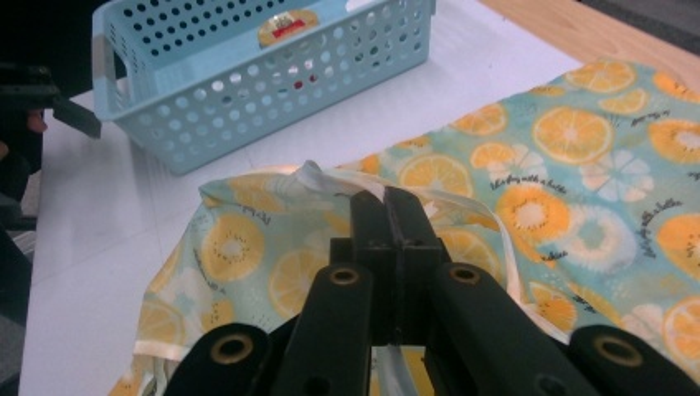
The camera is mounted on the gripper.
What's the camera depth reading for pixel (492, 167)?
Pixel (492, 167) sits about 10.5 in away.
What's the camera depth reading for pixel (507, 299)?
Pixel (507, 299) sits about 2.6 in away.
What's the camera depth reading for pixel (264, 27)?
Pixel (264, 27) sits about 15.7 in away.
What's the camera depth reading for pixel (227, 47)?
Pixel (227, 47) sits about 17.0 in away.
